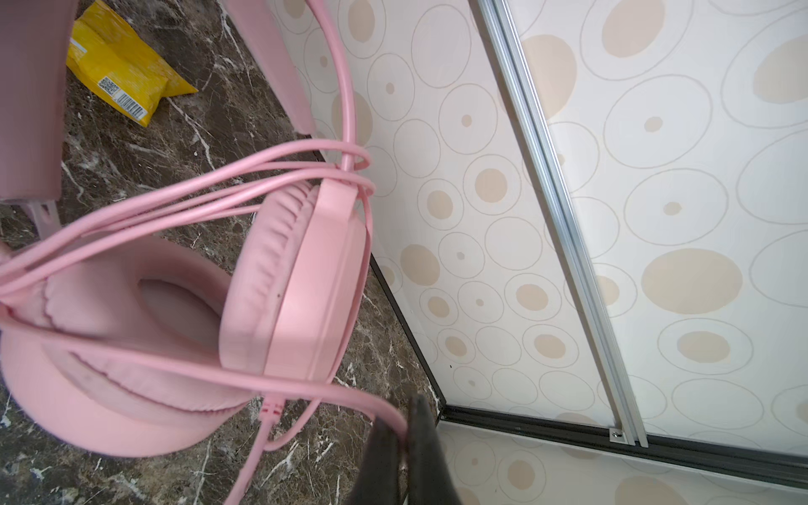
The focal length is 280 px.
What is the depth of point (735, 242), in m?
0.372
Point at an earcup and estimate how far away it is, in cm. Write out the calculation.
Position in the image: (267, 256)
Opposite edges: (236, 265), (288, 281)
Span in pixels = sqrt((288 - 236)^2 + (281 - 265)^2) = 54 px
True span: about 2.4 cm
Distance from the camera = focal length * true span / span in pixels = 280 * 2.4 / 54 = 12.4 cm
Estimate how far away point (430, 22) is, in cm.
44.5
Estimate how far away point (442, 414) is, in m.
0.817
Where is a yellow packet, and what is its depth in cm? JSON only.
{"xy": [119, 67], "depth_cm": 34.7}
